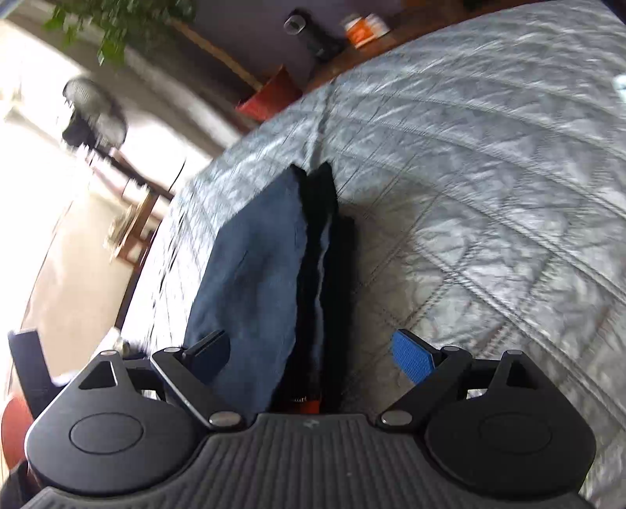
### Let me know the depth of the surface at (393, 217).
Approx. 221 mm.

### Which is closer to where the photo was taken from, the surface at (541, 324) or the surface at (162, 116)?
The surface at (541, 324).

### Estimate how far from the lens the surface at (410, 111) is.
Approx. 273 mm.

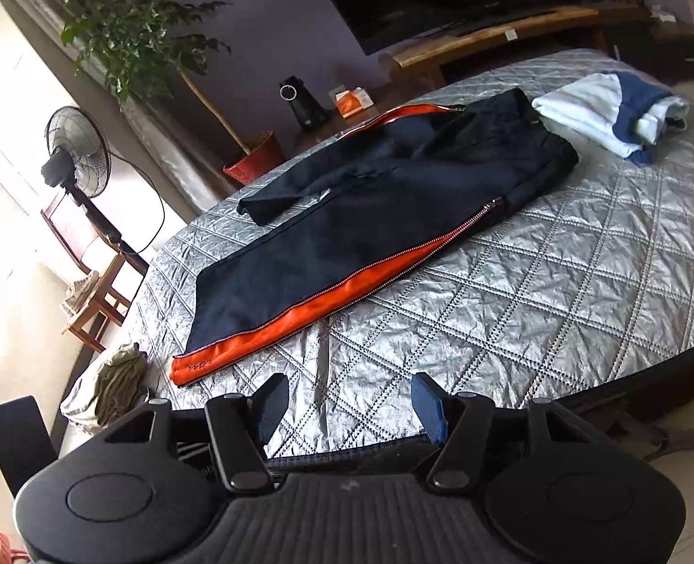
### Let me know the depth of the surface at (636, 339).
Approx. 167 mm.

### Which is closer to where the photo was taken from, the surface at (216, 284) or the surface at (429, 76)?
The surface at (216, 284).

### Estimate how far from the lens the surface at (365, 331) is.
Approx. 300 mm.

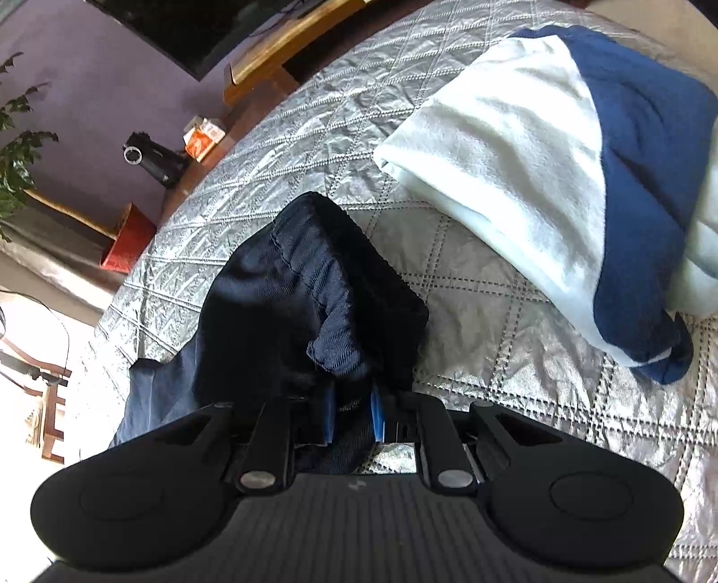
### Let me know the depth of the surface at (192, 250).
Approx. 381 mm.

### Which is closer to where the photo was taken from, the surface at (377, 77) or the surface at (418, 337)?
The surface at (418, 337).

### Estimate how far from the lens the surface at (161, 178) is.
Approx. 958 mm.

